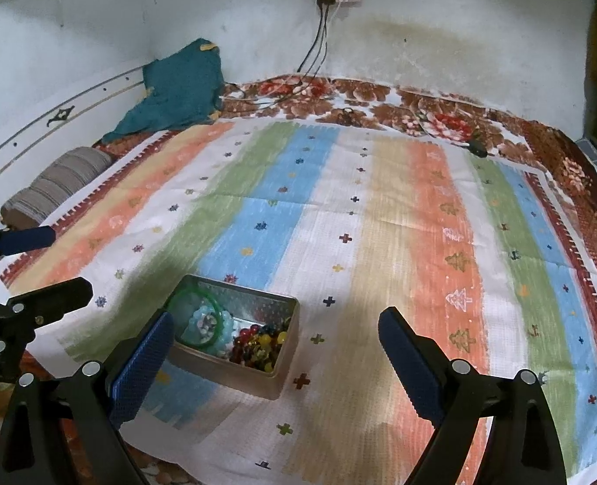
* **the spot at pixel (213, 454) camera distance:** 19 centimetres
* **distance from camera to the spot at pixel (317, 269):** 38 centimetres
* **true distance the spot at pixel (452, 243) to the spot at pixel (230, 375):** 39 centimetres
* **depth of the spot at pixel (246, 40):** 89 centimetres
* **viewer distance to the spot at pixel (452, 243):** 40 centimetres
